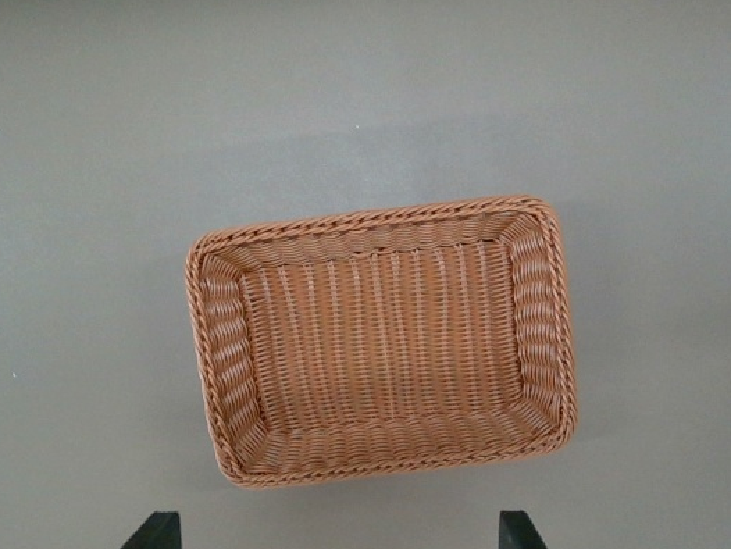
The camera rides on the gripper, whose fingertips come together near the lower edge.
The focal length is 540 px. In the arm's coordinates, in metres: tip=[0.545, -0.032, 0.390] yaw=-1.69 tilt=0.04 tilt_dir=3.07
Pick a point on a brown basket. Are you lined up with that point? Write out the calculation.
Brown basket: pixel (378, 341)
Spot straight below the gripper: (364, 332)
Gap right in the image ≈ 0.014 m
Gap up in the image ≈ -0.009 m
Image right, in the arm's axes = (cos(yaw), sin(yaw)) = (cos(-1.69), sin(-1.69)) = (-0.119, -0.993)
Image up, in the arm's axes = (-sin(yaw), cos(yaw)) = (0.993, -0.119)
Move = gap right × image right + gap up × image up = 0.014 × (-0.119, -0.993) + (-0.009) × (0.993, -0.119) = (-0.011, -0.013) m
Target = tip + move = (0.545, -0.032) + (-0.011, -0.013) = (0.534, -0.045) m
Length of the move = √((-0.011)² + (-0.013)²) = 0.017 m
Lined up (within 0.02 m)? 0.017 < 0.02, so yes
